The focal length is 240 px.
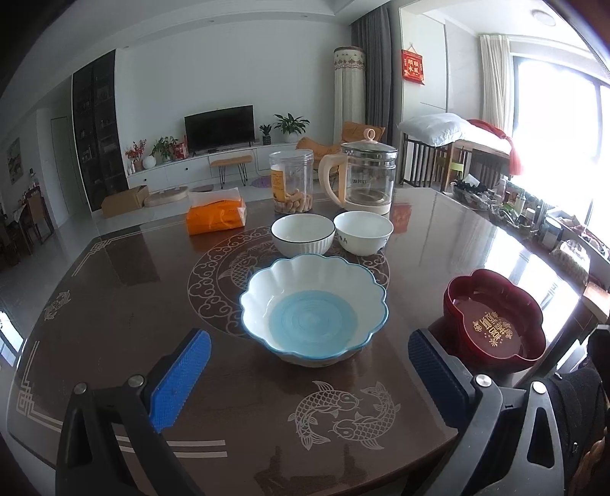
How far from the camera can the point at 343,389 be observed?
0.750ft

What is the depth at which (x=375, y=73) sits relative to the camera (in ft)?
6.496

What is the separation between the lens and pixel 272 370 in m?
0.250

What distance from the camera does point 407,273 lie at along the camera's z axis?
1.290ft

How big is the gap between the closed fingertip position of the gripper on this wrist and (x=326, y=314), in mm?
183

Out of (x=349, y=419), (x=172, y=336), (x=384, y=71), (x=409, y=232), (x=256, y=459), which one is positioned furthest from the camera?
(x=384, y=71)

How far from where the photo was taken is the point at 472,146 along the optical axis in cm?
167.1

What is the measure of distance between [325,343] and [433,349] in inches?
7.71

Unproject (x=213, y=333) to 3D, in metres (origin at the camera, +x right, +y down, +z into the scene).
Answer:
(-0.130, 0.096, 0.292)

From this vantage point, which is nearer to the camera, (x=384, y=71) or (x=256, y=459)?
(x=256, y=459)

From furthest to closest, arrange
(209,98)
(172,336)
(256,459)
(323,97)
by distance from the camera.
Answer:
1. (323,97)
2. (209,98)
3. (172,336)
4. (256,459)

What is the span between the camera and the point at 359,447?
172 mm

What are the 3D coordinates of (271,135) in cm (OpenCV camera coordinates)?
(-47.2, -160.8, 263.5)

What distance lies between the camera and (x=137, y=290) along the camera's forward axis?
35.8cm

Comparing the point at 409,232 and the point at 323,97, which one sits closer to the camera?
the point at 409,232

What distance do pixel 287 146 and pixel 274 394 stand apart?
2.893m

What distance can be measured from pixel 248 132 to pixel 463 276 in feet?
9.585

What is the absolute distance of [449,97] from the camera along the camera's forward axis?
1.990m

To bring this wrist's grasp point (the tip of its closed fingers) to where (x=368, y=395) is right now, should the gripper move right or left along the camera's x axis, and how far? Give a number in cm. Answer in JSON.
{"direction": "right", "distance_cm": 6.5}

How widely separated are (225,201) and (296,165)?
0.631ft

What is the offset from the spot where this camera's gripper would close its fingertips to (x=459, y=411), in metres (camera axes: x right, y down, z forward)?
(0.053, 0.017, -0.074)

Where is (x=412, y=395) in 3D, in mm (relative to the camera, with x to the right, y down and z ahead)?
(116, 148, 213)

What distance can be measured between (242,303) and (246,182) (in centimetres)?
263.7

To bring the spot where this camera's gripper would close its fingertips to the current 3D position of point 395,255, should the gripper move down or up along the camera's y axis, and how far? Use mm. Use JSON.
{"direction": "up", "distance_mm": 48}

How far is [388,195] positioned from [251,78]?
275.7cm

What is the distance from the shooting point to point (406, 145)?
2184 millimetres

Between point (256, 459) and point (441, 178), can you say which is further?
point (441, 178)
